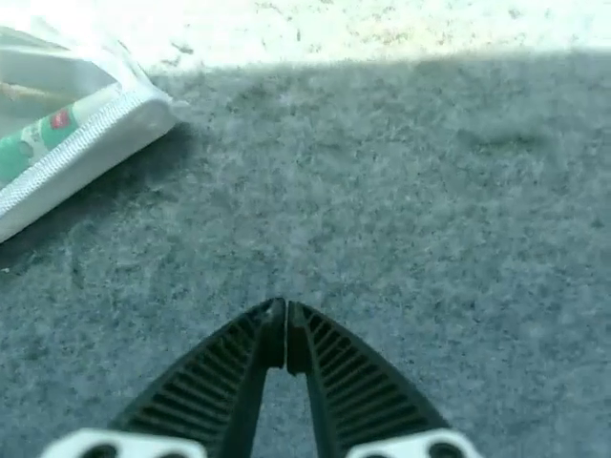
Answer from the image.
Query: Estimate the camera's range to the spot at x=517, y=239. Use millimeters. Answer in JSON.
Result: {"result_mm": 165}
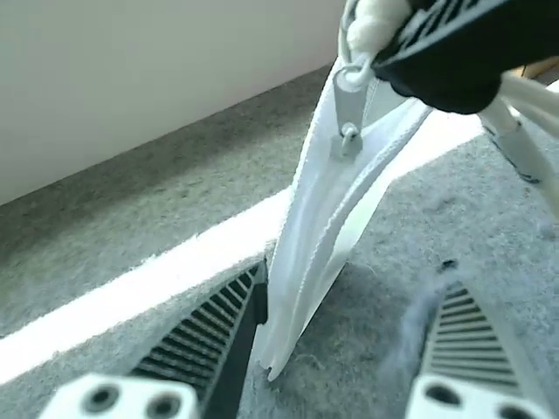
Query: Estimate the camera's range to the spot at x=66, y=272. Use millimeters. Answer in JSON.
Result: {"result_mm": 375}
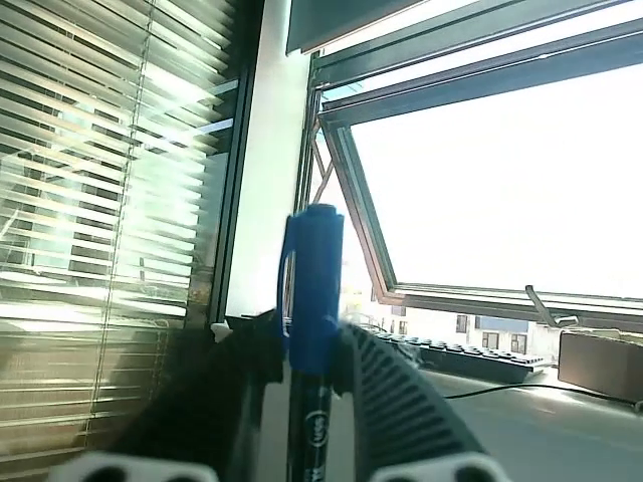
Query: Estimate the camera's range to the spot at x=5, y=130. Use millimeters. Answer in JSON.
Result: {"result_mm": 571}
